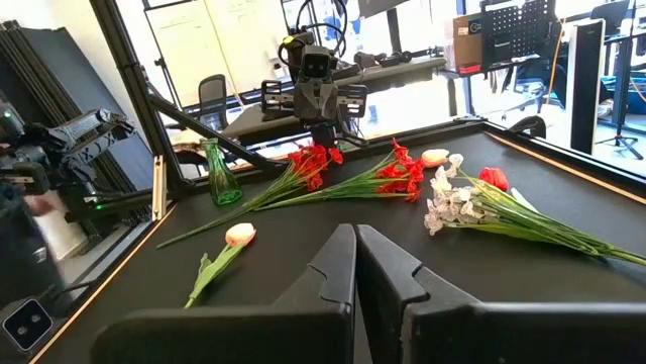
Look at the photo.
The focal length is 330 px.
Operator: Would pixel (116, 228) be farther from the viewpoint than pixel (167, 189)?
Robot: yes
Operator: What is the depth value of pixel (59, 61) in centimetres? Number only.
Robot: 264.6
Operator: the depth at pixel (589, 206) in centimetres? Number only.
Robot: 39.2
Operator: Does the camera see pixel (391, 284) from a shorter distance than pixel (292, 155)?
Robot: yes
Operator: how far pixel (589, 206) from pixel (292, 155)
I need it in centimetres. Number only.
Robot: 49.4
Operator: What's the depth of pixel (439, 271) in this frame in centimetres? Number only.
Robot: 34.6
